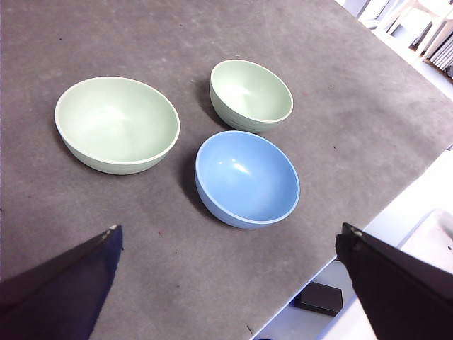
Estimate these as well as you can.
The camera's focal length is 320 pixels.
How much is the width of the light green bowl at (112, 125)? approx. 136 millimetres
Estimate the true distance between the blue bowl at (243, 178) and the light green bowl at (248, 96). approx. 184 millimetres
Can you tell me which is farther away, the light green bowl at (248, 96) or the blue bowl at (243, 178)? the light green bowl
